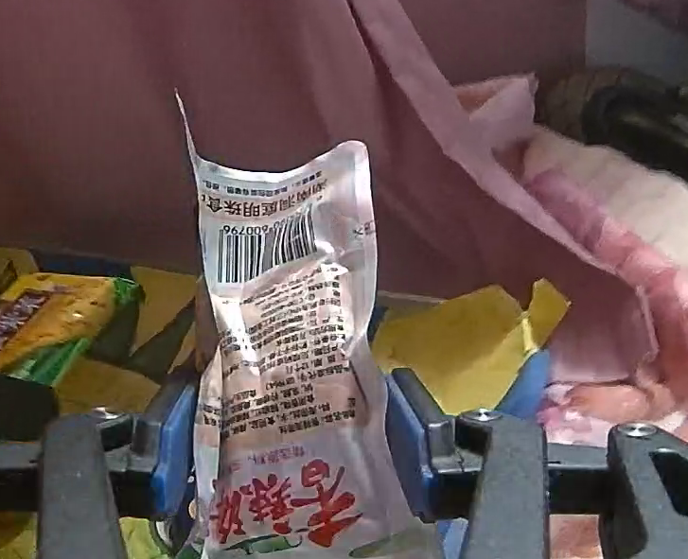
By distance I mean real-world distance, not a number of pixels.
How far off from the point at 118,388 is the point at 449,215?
209 millimetres

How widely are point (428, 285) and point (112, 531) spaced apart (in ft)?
1.195

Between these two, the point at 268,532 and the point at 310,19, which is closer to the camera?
the point at 268,532

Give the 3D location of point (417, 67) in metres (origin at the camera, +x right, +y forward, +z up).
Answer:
(0.044, 0.396, 0.122)

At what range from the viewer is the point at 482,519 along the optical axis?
72mm

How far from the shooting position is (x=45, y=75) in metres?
0.390

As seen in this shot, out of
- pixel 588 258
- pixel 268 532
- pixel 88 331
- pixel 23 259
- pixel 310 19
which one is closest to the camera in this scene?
pixel 268 532

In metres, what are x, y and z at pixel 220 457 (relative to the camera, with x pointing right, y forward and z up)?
(-0.022, 0.123, -0.032)

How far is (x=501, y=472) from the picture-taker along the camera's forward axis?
0.273 feet

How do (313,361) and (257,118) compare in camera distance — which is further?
(257,118)

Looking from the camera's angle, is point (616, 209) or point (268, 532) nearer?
point (268, 532)

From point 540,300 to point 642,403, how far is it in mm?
68

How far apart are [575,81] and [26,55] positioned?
454 mm

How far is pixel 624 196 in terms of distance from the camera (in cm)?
38.1

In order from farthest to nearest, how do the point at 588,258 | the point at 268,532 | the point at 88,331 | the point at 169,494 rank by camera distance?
the point at 588,258 > the point at 88,331 > the point at 268,532 > the point at 169,494

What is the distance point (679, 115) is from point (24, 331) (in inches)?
18.65

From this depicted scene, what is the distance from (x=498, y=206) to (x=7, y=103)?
0.980 ft

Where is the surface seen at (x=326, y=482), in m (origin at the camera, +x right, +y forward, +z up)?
(-0.003, 0.123, -0.036)

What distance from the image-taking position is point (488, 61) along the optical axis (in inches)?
24.45

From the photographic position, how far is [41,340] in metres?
0.207

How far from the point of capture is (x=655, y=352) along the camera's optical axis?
306mm

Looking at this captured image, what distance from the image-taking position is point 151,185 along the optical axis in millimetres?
444

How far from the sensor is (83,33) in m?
0.388
